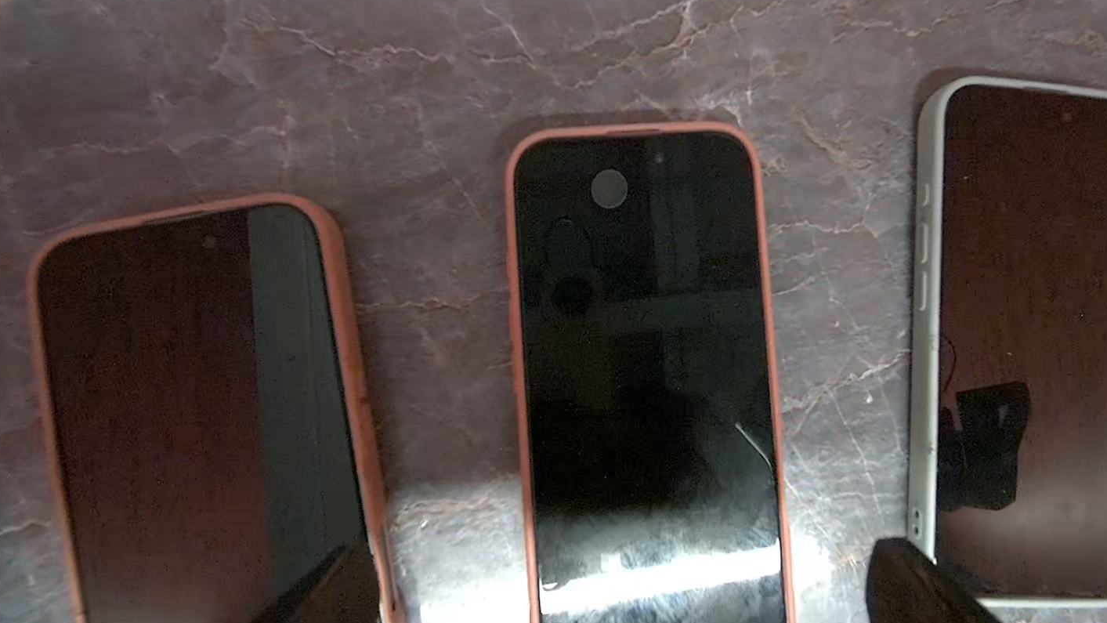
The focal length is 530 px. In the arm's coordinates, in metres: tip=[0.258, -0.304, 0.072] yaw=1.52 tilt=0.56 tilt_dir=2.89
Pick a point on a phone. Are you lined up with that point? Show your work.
Phone: at (645, 377)
Going straight down, the gripper lands at: (598, 475)
Gap right in the image ≈ 0.014 m
Gap up in the image ≈ 0.026 m
Image right, in the arm's axes = (cos(yaw), sin(yaw)) = (cos(1.52), sin(1.52)) = (0.051, 0.999)
Image up, in the arm's axes = (-sin(yaw), cos(yaw)) = (-0.999, 0.051)
Move = gap right × image right + gap up × image up = 0.014 × (0.051, 0.999) + 0.026 × (-0.999, 0.051) = (-0.025, 0.015) m
Goal = tip + move = (0.258, -0.304) + (-0.025, 0.015) = (0.233, -0.289) m
Length of the move = √((-0.025)² + 0.015²) = 0.029 m
Lined up (within 0.02 m)? 0.029 ≥ 0.02, so no
